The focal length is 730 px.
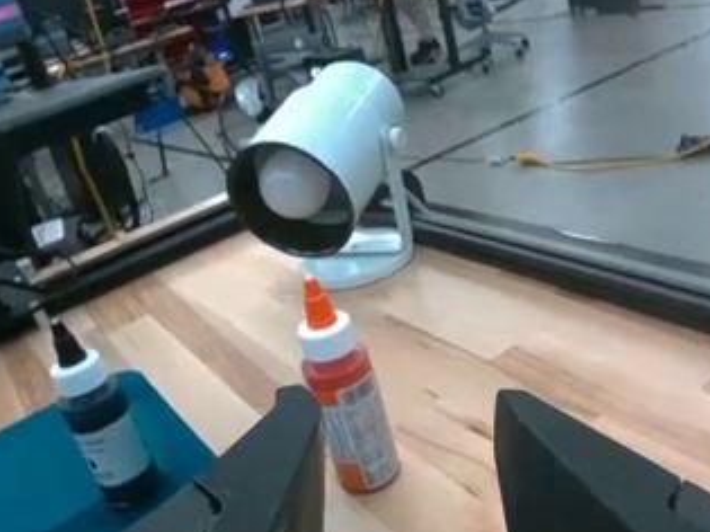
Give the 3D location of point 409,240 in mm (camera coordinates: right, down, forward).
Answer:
(47, -22, 646)

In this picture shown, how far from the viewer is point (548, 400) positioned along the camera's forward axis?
425mm

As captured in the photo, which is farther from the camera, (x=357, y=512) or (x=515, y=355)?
(x=515, y=355)

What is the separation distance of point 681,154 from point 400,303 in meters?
2.72

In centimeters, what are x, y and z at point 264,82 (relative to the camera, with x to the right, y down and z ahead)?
(-51.8, -104.8, 422.3)

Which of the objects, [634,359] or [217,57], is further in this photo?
[217,57]

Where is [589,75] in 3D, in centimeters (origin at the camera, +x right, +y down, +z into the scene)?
(124.8, -101.2, 396.0)

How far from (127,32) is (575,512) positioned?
14.122 ft

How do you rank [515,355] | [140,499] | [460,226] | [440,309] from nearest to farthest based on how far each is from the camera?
[140,499]
[515,355]
[440,309]
[460,226]

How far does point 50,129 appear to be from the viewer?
1.30 m

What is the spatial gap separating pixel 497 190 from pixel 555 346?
2.73m

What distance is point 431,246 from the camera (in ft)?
2.17

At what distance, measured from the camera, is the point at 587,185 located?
2.95 meters

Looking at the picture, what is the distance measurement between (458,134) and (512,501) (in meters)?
3.71

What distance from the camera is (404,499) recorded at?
37.9 cm

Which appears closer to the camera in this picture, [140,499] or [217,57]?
[140,499]

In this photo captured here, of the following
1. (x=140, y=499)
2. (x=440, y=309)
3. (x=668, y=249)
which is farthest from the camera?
(x=668, y=249)

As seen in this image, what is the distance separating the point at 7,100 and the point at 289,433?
156.2cm

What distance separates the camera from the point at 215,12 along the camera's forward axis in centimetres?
414.8

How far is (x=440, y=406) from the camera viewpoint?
0.44m

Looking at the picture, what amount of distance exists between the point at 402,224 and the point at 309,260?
0.09 m

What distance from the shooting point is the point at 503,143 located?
11.795 feet

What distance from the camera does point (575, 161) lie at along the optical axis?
3.17 meters
